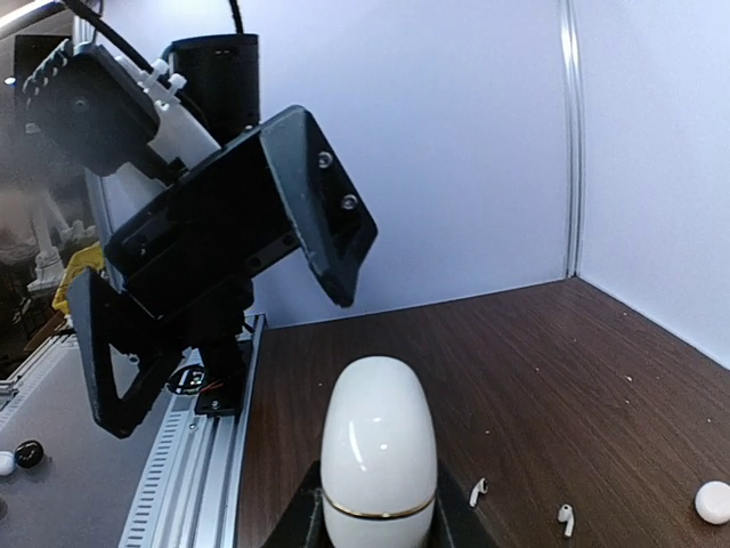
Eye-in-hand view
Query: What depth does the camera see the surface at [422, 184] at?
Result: 74.1 centimeters
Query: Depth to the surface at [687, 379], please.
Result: 41.7 centimeters
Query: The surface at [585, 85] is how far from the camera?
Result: 69.0 centimeters
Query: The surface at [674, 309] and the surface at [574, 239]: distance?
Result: 32.5 centimeters
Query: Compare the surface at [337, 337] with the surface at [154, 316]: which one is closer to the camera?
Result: the surface at [154, 316]
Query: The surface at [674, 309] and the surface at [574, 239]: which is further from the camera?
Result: the surface at [574, 239]
